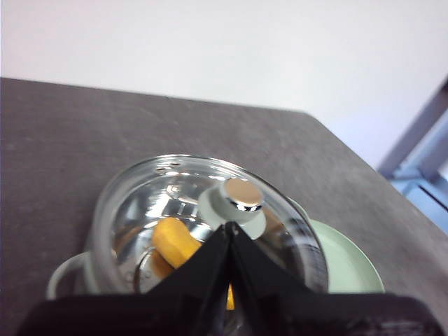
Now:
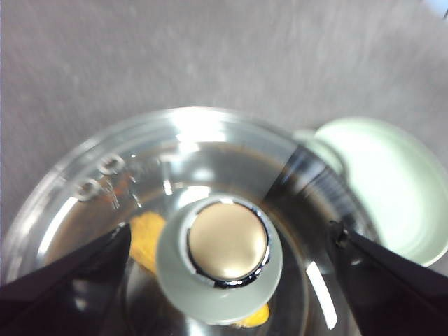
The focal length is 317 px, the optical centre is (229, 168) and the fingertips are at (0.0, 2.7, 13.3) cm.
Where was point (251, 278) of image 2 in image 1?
[250, 209]
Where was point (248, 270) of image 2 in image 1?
[249, 205]
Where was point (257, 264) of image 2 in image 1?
[254, 205]
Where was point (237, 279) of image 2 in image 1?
[243, 206]
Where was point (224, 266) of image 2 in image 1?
[238, 200]
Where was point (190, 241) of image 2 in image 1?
[225, 186]
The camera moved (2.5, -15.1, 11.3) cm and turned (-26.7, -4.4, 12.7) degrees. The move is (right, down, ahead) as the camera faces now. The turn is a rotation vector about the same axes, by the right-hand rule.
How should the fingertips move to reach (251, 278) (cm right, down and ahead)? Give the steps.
Match in image 1: (250, 209)
Lens distortion: small
Without the rotation = (250, 209) rotated by (26.7, 4.4, -12.7) degrees = (268, 49)
Parallax in y = 49 − 278 = -229 px
Pixels from centre = 49 − 168 = -119 px
Depth = (focal length × move down − pixels from centre × move ahead) ÷ parallax = (317 × (-15.1) − (-119) × 11.3) ÷ (-229) = (-4786.7 − (-1344.7)) ÷ (-229) = -3442 ÷ (-229) = 15.0 cm
Right of the camera = (x − centre x) × depth ÷ focal length = (251 − 229) × 15.0 ÷ 317 = 1.0 cm
Down from the camera = (y − centre y) × depth ÷ focal length = (278 − 168) × 15.0 ÷ 317 = 5.2 cm
Offset = (right, down, depth) − fingertips = (1.0, 5.2, 15.0) − (0.0, 2.7, 13.3) = (1.0, 2.5, 1.7) cm
Is that point where the fingertips would close? no
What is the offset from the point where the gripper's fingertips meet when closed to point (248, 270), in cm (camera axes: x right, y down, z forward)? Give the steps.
Match in image 1: (249, 205)
Lens distortion: small
Without the rotation = (249, 205) rotated by (26.7, 4.4, -12.7) degrees = (267, 44)
Parallax in y = 44 − 270 = -226 px
Pixels from centre = 44 − 168 = -124 px
Depth = (focal length × move down − pixels from centre × move ahead) ÷ parallax = (317 × (-15.1) − (-124) × 11.3) ÷ (-226) = (-4786.7 − (-1401.2)) ÷ (-226) = -3385.5 ÷ (-226) = 15.0 cm
Right of the camera = (x − centre x) × depth ÷ focal length = (248 − 229) × 15.0 ÷ 317 = 0.9 cm
Down from the camera = (y − centre y) × depth ÷ focal length = (270 − 168) × 15.0 ÷ 317 = 4.8 cm
Offset = (right, down, depth) − fingertips = (0.9, 4.8, 15.0) − (0.0, 2.7, 13.3) = (0.9, 2.1, 1.7) cm
Is that point where the fingertips would close? no
